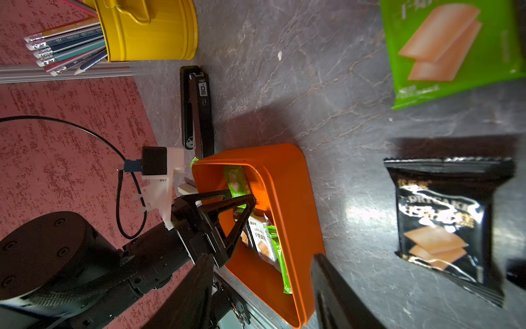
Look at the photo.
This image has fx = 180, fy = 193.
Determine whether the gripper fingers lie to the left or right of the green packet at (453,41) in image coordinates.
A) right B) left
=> B
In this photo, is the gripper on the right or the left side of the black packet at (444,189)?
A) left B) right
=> A
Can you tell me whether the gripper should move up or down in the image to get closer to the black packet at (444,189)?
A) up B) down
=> A
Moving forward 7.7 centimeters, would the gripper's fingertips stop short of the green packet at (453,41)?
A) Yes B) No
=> B
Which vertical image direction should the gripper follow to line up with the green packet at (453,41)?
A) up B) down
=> A
